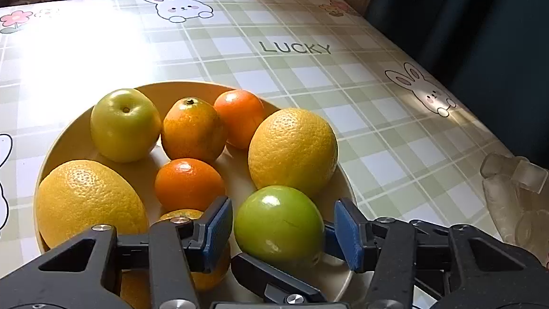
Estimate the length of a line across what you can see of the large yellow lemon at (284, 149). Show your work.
Actual span ≈ 5.3 cm
Edge pixels: (250, 144), (337, 157)
Span in pixels = √((337 − 250)² + (157 − 144)²) = 88 px
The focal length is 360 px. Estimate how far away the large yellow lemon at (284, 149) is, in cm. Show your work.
Depth = focal length × actual span ÷ span in pixels = 360 × 5.3 ÷ 88 = 21.7 cm
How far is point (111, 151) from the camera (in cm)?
19.3
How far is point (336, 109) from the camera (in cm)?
32.9
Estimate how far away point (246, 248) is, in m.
0.156
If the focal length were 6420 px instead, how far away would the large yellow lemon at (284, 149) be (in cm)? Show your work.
Depth = focal length × actual span ÷ span in pixels = 6420 × 5.3 ÷ 88 = 386.7 cm
